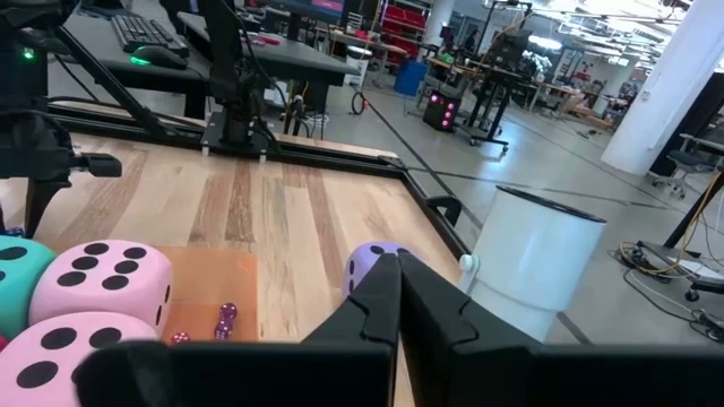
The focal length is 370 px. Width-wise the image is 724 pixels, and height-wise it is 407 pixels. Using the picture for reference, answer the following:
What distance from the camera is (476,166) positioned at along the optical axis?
4.003m

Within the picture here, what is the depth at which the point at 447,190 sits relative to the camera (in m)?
3.248

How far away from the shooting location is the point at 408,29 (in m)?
5.304

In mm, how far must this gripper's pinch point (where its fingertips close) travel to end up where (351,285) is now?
317

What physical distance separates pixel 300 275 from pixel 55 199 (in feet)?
1.098

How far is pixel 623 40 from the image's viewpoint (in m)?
5.070

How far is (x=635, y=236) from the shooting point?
3.384 metres

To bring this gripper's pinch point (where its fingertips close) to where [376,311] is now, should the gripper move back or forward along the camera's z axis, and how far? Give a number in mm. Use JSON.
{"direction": "back", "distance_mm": 41}

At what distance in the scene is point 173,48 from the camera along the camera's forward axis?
983 millimetres

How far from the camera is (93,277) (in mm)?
279

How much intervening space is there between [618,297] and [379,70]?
13.715 ft

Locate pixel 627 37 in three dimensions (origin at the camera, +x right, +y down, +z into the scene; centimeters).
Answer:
(366.1, -231.9, 504.1)

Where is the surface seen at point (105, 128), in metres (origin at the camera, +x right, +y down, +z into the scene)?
(-0.464, -0.138, 0.656)

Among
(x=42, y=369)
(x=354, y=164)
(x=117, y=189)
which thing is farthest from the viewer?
(x=354, y=164)

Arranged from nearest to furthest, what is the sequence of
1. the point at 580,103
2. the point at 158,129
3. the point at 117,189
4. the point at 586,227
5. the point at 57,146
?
1. the point at 586,227
2. the point at 57,146
3. the point at 117,189
4. the point at 158,129
5. the point at 580,103

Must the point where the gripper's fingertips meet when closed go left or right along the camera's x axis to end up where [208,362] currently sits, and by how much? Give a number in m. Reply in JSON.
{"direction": "left", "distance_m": 0.025}

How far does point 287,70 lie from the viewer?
1140mm

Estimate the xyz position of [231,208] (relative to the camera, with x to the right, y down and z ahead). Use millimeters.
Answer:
(-203, 5, 564)

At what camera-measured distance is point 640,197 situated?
14.800ft

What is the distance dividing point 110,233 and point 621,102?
642.4cm

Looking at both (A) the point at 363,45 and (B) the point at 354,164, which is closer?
(B) the point at 354,164

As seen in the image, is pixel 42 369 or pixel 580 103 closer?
pixel 42 369

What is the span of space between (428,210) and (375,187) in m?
0.128

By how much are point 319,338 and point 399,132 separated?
449.4cm

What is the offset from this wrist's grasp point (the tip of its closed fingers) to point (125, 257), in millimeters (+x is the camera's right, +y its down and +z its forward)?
(-211, 25, 197)

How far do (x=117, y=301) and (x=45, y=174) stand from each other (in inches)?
7.28

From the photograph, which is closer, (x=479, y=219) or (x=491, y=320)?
(x=491, y=320)
